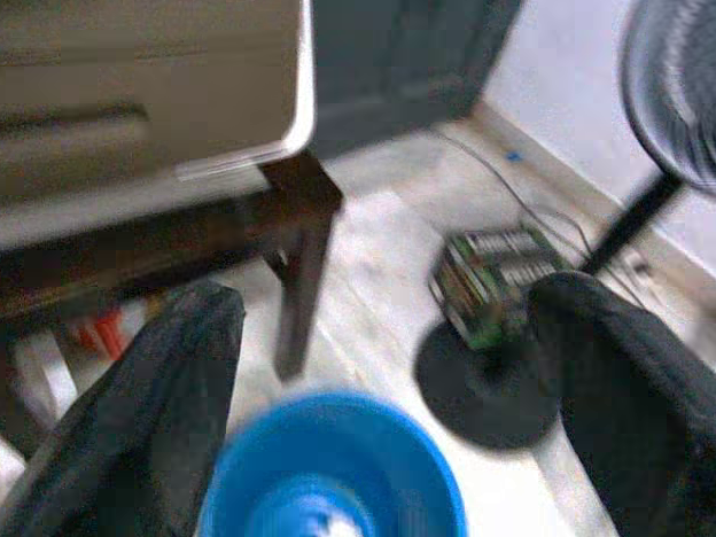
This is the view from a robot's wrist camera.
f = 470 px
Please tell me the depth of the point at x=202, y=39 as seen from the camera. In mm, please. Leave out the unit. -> 294
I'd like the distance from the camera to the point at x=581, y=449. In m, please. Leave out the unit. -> 0.09
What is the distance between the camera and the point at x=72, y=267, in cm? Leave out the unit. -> 37
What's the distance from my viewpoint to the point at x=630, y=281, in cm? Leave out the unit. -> 110
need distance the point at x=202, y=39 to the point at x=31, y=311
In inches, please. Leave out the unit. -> 10
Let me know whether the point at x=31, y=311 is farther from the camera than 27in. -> no
